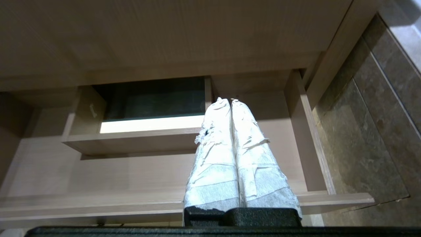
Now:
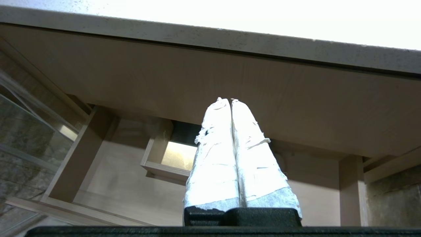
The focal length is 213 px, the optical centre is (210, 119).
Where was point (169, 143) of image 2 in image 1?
[104, 122]
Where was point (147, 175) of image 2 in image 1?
[82, 158]
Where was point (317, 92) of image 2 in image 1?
out of view
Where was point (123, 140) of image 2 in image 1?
[48, 130]
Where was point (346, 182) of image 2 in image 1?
[292, 104]
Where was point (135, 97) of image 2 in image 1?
[23, 56]
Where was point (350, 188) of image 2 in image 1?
[297, 108]
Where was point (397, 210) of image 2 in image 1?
[343, 115]
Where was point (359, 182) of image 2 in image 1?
[302, 97]
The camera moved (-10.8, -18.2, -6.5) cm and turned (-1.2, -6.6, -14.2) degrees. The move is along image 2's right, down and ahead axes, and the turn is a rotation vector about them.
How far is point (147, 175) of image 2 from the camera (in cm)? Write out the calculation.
Same point in image 1: (82, 158)
Lens distortion: small
Corrected for the turn = (82, 158) rotated by (1.2, 6.6, 14.2) degrees = (109, 124)
Disparity in y = 124 - 175 = -51 px
Pixels from centre = 124 - 119 = 5 px
Depth = (focal length · move down - pixels from centre · move ahead) / disparity = (213 · (-18.2) - 5 · (-6.5)) / (-51) = (-3876.6 - (-32.5)) / (-51) = -3844.1 / (-51) = 75.4 cm
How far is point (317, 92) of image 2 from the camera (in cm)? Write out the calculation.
Same point in image 1: out of view, so can't triangulate
Depth ≈ 38.4 cm
